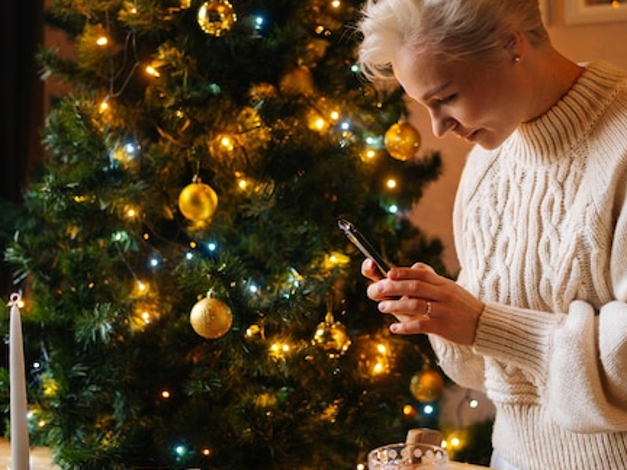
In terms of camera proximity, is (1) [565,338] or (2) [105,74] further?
(2) [105,74]

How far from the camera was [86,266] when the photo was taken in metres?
2.11

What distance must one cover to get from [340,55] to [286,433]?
81cm

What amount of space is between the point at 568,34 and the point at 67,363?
1.52 metres

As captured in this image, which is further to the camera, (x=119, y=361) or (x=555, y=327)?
(x=119, y=361)

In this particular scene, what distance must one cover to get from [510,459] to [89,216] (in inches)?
40.2

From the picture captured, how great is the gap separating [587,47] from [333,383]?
1135mm

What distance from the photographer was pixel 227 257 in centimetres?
204

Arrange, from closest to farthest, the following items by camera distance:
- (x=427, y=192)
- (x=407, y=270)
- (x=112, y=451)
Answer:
1. (x=407, y=270)
2. (x=112, y=451)
3. (x=427, y=192)

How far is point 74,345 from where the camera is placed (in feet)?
7.16

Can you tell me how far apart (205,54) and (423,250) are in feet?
2.11

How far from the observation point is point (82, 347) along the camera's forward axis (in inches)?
85.6

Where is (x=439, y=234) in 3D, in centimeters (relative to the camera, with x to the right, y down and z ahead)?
(37, 0, 305)

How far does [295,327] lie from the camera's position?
6.95 feet

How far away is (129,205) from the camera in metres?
2.10

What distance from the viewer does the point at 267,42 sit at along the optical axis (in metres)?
2.12

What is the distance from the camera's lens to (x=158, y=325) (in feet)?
7.11

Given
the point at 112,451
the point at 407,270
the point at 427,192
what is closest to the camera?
the point at 407,270

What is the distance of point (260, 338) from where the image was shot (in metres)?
2.09

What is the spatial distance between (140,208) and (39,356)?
0.50 metres

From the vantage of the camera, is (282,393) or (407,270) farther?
(282,393)

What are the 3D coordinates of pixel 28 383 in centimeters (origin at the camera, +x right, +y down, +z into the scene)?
(-63, 33, 233)

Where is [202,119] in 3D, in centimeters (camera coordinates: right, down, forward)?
(-22, -23, 211)
